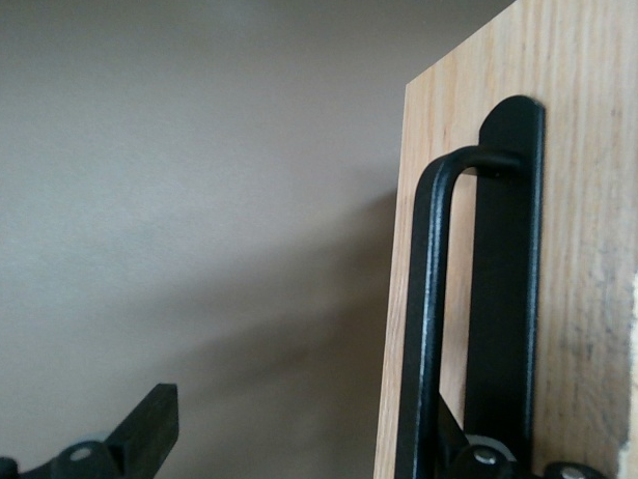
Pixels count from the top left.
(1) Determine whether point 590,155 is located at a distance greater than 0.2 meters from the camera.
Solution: no
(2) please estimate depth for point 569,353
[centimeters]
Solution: Roughly 11.8 centimeters from the viewpoint.
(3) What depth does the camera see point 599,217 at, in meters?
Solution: Depth: 0.115 meters.
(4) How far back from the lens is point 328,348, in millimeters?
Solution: I'd say 379 millimeters.
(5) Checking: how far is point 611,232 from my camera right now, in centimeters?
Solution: I'd estimate 11.1 centimeters.
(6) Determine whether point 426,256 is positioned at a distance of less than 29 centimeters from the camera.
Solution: yes
